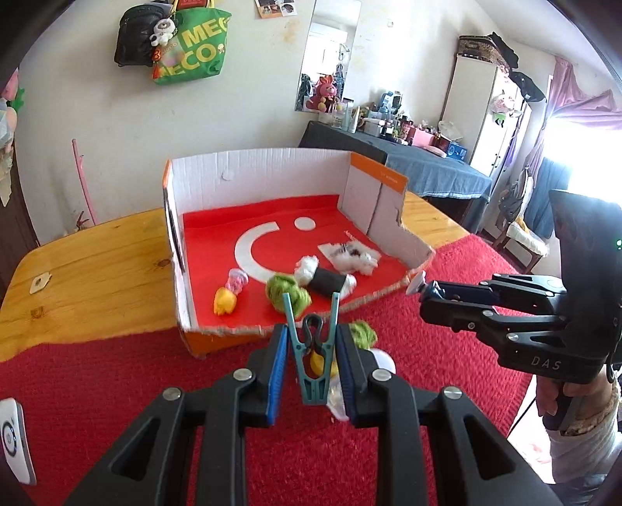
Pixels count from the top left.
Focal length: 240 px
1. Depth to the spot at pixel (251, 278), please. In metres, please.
I'd estimate 0.257 metres.
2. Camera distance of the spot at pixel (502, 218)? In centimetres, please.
181.6 centimetres from the camera.
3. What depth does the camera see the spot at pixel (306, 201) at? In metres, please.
It's about 0.374 metres away.
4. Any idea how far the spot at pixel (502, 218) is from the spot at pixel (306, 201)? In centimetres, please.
Roughly 245.9 centimetres in a straight line.
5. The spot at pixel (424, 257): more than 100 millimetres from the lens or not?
yes
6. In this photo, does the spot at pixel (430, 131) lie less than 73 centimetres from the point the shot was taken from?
no
